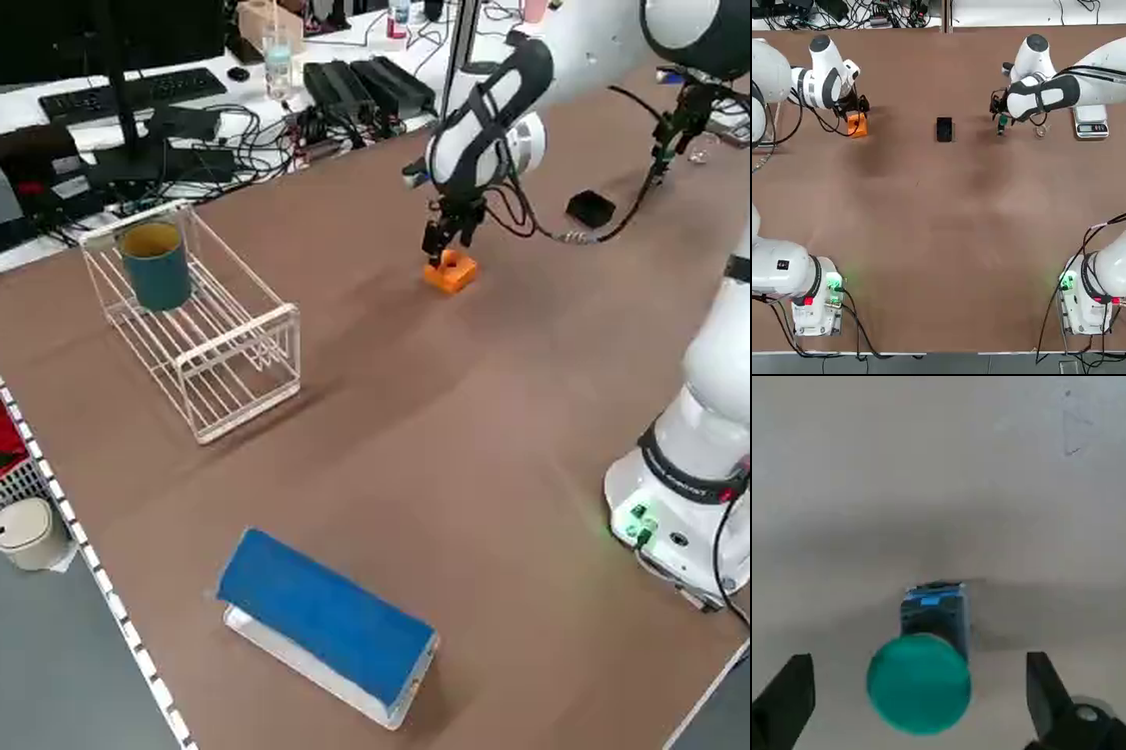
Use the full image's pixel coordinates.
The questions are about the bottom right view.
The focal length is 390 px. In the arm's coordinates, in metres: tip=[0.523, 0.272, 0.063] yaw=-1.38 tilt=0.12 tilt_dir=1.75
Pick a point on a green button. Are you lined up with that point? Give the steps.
Green button: pixel (918, 680)
Going straight down, the gripper lands at: (923, 658)
Error right in the picture ≈ 0.001 m
Error up in the picture ≈ 0.000 m
Picture right, in the arm's axes = (cos(yaw), sin(yaw)) = (cos(-1.38), sin(-1.38)) = (0.190, -0.982)
Picture up, in the arm's axes = (-sin(yaw), cos(yaw)) = (0.982, 0.190)
Move = error right × picture right + error up × picture up = 0.001 × (0.190, -0.982) + 0.000 × (0.982, 0.190) = (0.000, -0.001) m
Goal = tip + move = (0.523, 0.272) + (0.000, -0.001) = (0.523, 0.271) m
Length of the move = √(0.000² + (-0.001)²) = 0.001 m
Lined up (within 0.02 m)? 0.001 < 0.02, so yes
